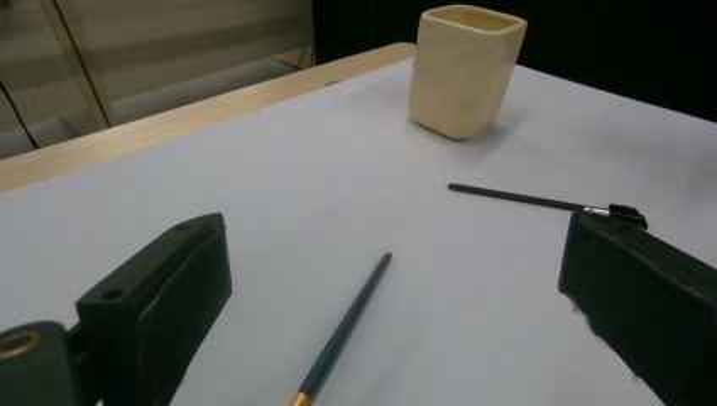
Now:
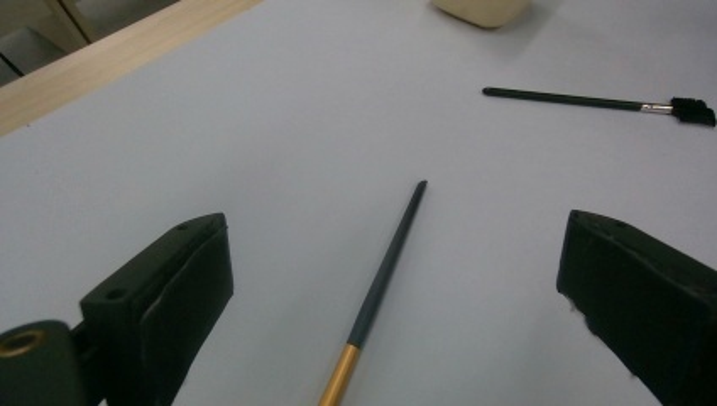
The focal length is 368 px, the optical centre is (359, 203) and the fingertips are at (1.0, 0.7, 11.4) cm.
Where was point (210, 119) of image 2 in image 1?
[205, 189]
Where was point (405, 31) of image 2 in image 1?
[385, 136]
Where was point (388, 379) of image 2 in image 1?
out of view
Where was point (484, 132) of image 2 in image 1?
[446, 219]
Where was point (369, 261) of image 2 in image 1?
[331, 318]
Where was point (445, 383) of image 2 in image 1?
out of view
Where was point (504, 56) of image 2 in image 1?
[469, 162]
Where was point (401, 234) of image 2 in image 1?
[364, 296]
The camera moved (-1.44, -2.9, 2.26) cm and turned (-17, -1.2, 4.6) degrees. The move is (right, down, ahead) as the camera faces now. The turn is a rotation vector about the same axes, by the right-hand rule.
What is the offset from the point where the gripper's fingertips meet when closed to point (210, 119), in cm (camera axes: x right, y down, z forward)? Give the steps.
Match in image 1: (205, 189)
Lens distortion: small
Corrected for the turn = (205, 189) rotated by (17, 1.2, -4.6) degrees = (201, 89)
Shift in y = 89 - 119 = -30 px
Pixels from centre = 89 - 203 = -114 px
Depth = (focal length * move down - pixels from centre * move ahead) / shift = (368 * (-2.9) - (-114) * 2.26) / (-30) = (-1067.2 - (-257.64)) / (-30) = -809.56 / (-30) = 27.0 cm
Right of the camera = (x - centre x) * depth / focal length = (210 - 359) * 27.0 / 368 = -10.9 cm
Down from the camera = (y - centre y) * depth / focal length = (119 - 203) * 27.0 / 368 = -6.2 cm
Offset = (right, down, depth) - fingertips = (-10.9, -6.2, 27.0) - (1.0, 0.7, 11.4) = (-11.9, -6.9, 15.6) cm
Between the fingers? no
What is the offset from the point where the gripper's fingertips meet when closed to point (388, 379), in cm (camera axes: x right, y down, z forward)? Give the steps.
Match in image 1: out of view, so can't triangulate
Estimated depth ~ 17.1 cm
Right of the camera = (x - centre x) * depth / focal length = (388 - 359) * 17.1 / 368 = 1.3 cm
Down from the camera = (y - centre y) * depth / focal length = (379 - 203) * 17.1 / 368 = 8.2 cm
Offset = (right, down, depth) - fingertips = (1.3, 8.2, 17.1) - (1.0, 0.7, 11.4) = (0.3, 7.5, 5.7) cm
Between the fingers? no
